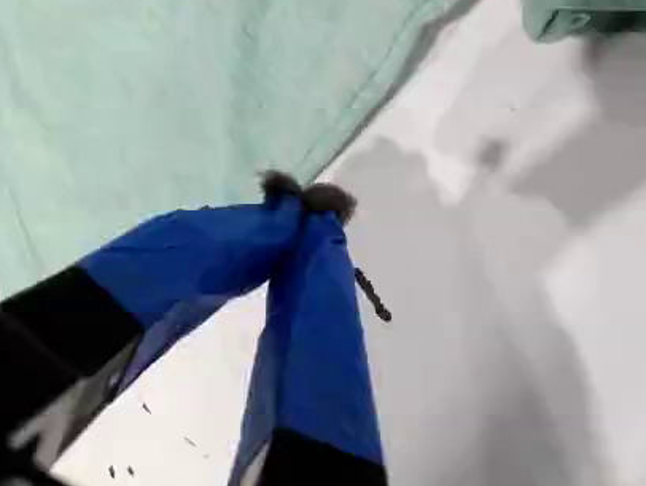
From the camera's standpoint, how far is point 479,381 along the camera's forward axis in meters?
0.178

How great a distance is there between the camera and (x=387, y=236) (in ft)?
0.612

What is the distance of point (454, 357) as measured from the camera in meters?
0.180

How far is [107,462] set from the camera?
0.836ft

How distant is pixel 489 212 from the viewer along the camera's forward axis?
0.173m

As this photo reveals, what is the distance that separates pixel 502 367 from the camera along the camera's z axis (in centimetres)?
17.5

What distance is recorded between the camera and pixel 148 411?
9.60 inches

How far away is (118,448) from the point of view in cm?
25.2

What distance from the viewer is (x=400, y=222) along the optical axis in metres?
0.184
